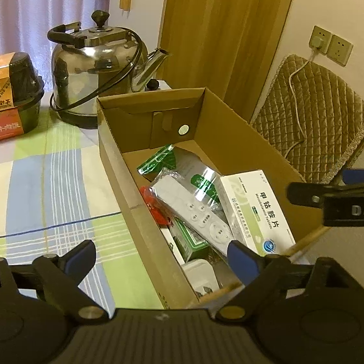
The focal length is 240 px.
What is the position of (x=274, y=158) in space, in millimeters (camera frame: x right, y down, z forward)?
(138, -35, 340)

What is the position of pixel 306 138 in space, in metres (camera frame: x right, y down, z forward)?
(0.429, -0.150, 0.742)

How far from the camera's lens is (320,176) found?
2.299 ft

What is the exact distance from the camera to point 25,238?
0.30 m

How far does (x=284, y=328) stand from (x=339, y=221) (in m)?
0.13

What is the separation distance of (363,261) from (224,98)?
83.0cm

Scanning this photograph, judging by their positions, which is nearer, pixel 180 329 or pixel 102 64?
pixel 180 329

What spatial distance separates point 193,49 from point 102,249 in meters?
0.66

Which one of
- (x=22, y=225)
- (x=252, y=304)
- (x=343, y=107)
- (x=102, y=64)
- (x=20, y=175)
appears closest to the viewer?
(x=252, y=304)

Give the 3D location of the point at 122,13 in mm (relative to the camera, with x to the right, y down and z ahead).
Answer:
(-247, -761, 867)

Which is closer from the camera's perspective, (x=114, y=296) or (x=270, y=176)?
(x=114, y=296)

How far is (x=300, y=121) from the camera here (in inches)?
29.59

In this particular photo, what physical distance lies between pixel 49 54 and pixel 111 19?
17.89 inches

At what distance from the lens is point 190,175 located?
381 millimetres

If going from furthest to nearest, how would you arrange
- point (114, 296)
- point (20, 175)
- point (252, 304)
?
point (20, 175)
point (114, 296)
point (252, 304)

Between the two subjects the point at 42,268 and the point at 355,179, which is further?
the point at 355,179

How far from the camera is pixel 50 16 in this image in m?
0.97

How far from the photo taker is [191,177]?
0.38 metres

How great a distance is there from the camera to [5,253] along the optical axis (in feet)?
0.90

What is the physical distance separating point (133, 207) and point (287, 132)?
28.59 inches

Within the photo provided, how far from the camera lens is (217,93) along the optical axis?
875 millimetres

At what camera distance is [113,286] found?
0.29m

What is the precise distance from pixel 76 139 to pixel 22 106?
0.449ft
